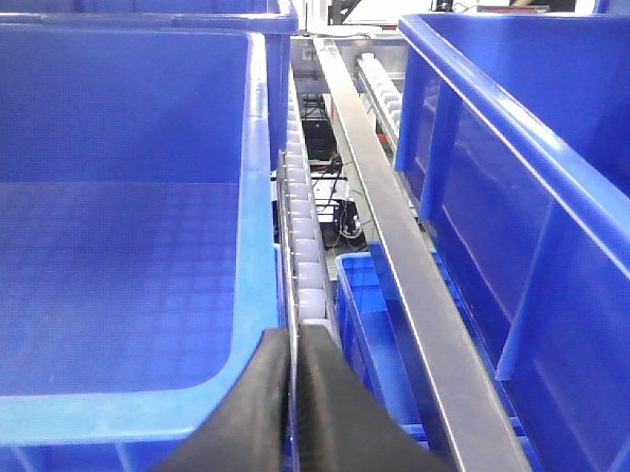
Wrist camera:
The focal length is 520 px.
How far must the fingertips go to be at the steel rail at (393,243)? Answer in a sentence.
From the fingertips, the distance to the steel rail at (393,243) comes to 0.325 m.
how far is the open blue bin at (253,191) in front of gripper along the direction its pointing
Answer in a sentence.
Along the tool axis, the open blue bin at (253,191) sits beyond the tool tip by 0.141 m.
Left or right: which way must the jaws travel to line up with the open blue bin at (253,191)? Answer in a sentence.
The open blue bin at (253,191) lies to the gripper's left.
